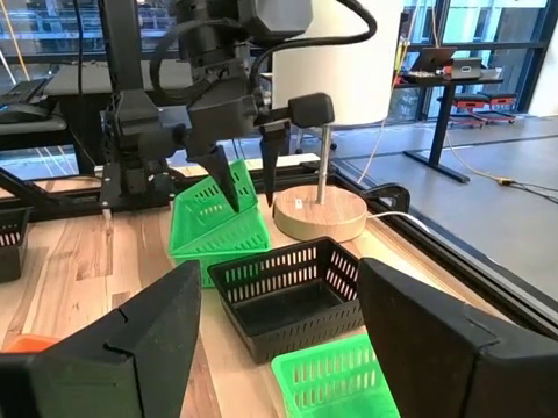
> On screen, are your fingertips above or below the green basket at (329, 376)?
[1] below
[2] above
[2] above
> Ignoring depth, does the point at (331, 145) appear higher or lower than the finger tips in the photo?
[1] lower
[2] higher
[2] higher
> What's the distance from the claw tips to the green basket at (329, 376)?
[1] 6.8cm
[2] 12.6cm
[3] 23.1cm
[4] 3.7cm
[3] 23.1cm
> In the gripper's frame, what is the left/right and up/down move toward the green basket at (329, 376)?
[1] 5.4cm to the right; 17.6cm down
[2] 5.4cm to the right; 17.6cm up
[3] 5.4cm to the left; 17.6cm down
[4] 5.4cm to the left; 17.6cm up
[1] 5.4cm to the right; 17.6cm down
